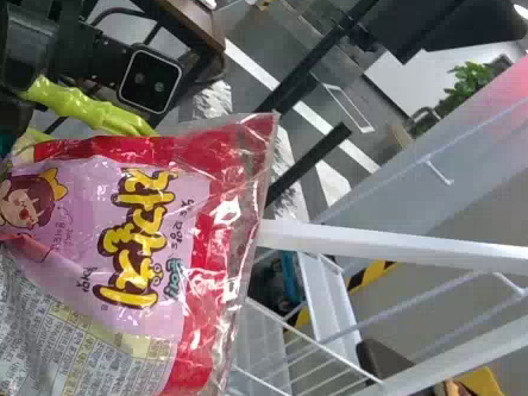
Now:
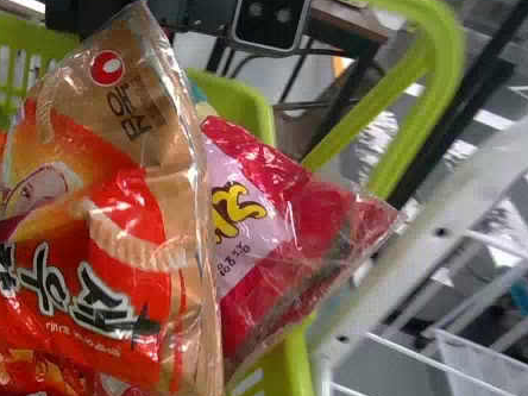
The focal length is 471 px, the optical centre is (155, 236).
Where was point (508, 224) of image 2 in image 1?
[294, 202]
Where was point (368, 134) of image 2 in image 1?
[204, 100]
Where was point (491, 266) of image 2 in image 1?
hidden
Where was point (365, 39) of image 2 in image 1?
[208, 44]
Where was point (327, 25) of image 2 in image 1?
[181, 22]
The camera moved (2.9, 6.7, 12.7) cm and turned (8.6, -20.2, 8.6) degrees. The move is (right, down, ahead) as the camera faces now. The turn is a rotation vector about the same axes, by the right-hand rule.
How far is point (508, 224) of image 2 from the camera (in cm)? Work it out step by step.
Same point in image 1: (294, 202)
Lens distortion: too large to triangulate
Depth by eye ≈ 280.2 cm
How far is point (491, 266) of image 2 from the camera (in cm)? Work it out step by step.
Same point in image 1: hidden, so can't triangulate
Depth by eye ≈ 232.5 cm
